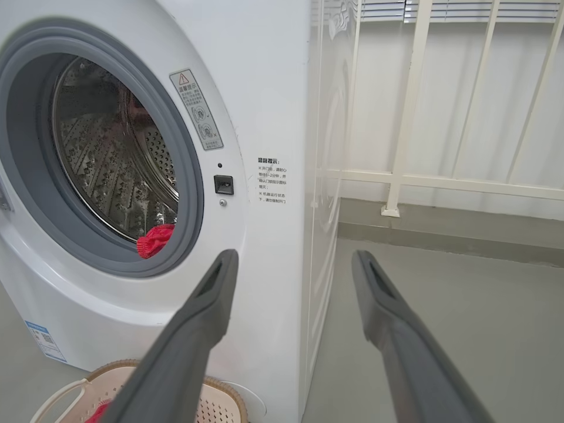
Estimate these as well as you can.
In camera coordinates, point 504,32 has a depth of 34.5 inches.
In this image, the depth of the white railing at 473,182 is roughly 40.3 inches.
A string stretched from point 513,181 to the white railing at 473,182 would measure 5.5 inches.
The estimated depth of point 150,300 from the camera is 17.6 inches.
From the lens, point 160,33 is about 10.6 inches away.
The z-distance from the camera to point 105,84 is 22.8 inches.
